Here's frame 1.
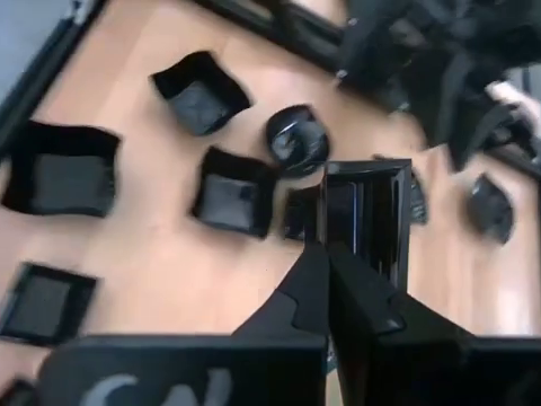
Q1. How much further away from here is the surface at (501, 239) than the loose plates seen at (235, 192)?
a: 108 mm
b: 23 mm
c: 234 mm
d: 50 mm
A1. a

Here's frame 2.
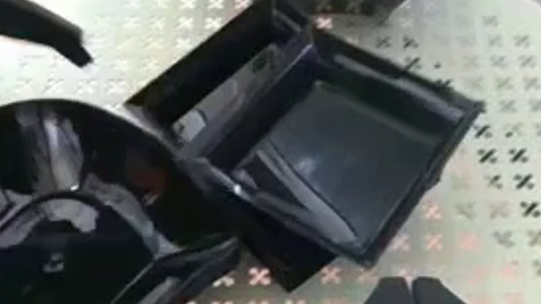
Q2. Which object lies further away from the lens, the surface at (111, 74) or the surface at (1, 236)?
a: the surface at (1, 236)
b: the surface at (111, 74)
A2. b

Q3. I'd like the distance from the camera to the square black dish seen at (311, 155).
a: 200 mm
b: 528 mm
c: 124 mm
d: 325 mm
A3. a

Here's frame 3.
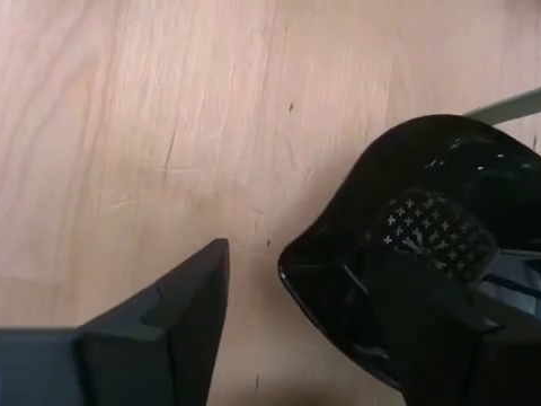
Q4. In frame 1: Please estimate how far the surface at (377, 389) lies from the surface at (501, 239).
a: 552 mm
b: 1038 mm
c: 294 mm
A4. a

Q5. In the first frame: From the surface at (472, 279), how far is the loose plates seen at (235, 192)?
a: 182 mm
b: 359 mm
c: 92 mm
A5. b

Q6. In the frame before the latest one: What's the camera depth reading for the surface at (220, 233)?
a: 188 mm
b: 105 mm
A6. a

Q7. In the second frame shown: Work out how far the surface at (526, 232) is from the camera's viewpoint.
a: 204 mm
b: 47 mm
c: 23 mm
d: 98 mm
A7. a

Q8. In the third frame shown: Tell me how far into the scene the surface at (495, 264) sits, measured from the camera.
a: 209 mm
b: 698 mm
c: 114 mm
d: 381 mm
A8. c

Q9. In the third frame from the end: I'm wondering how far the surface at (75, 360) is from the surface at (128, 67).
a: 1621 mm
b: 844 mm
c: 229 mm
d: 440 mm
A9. d

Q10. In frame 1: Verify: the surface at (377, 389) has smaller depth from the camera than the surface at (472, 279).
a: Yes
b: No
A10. a

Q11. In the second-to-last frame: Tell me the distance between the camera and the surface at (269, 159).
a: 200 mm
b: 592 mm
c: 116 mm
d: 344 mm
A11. a

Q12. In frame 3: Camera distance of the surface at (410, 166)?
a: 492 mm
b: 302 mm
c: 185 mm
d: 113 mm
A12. d

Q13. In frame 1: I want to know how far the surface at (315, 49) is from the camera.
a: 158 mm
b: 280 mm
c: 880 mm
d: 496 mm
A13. d

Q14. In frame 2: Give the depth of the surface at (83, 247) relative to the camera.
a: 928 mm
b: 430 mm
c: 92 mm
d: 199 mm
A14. d

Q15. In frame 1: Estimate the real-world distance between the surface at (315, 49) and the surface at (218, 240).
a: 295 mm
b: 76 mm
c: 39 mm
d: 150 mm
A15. a

